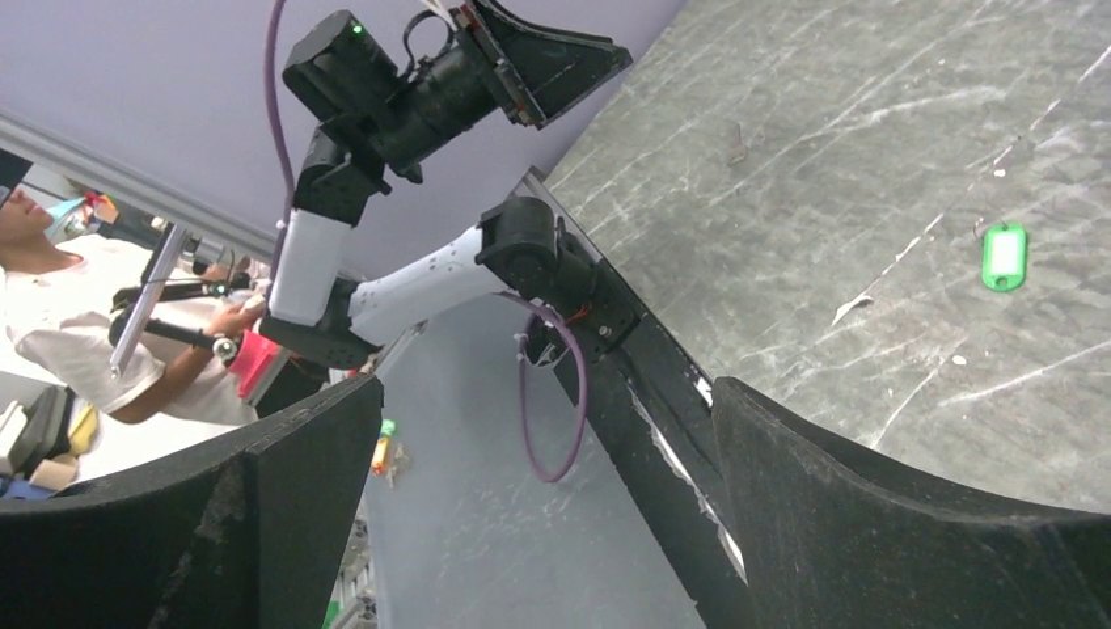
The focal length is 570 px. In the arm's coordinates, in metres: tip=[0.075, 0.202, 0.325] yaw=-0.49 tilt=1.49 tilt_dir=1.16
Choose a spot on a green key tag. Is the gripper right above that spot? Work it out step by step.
Green key tag: at (1005, 239)
Where the gripper would land: (929, 553)
Error right in the picture ~ 0.106 m
Error up in the picture ~ 0.184 m
Picture right, in the arm's axes = (cos(yaw), sin(yaw)) = (cos(-0.49), sin(-0.49)) = (0.882, -0.471)
Picture up, in the arm's axes = (-sin(yaw), cos(yaw)) = (0.471, 0.882)
Move = error right * picture right + error up * picture up = 0.106 * (0.882, -0.471) + 0.184 * (0.471, 0.882) = (0.180, 0.112) m
Goal = tip + move = (0.075, 0.202) + (0.180, 0.112) = (0.255, 0.314) m
Length of the move = sqrt(0.180**2 + 0.112**2) = 0.212 m
Lined up (within 0.02 m)? 0.212 >= 0.02, so no
